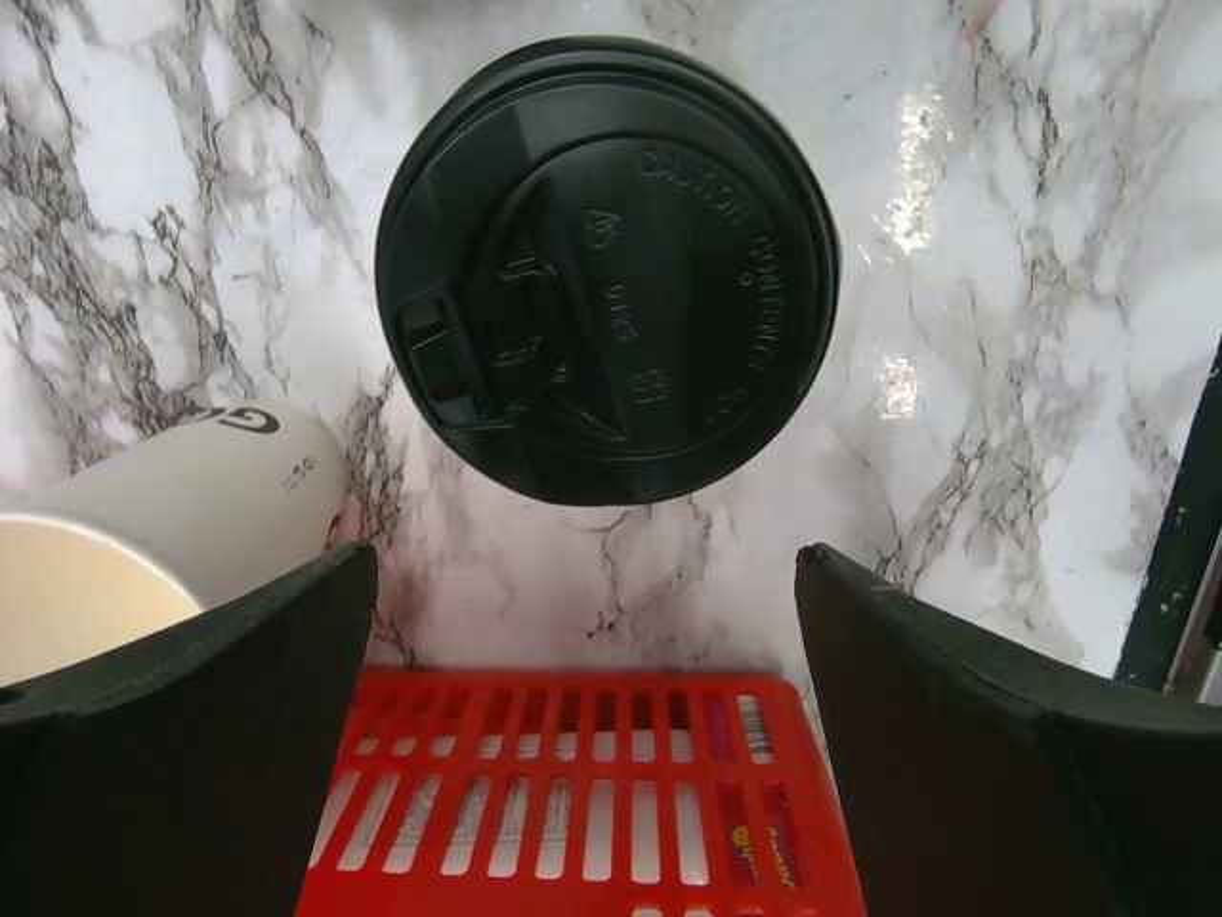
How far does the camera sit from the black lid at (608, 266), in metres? around 0.132 metres
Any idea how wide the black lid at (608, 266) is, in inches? around 3.3 inches
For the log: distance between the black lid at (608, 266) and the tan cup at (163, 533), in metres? around 0.140 metres
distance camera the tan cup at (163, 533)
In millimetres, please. around 192 millimetres
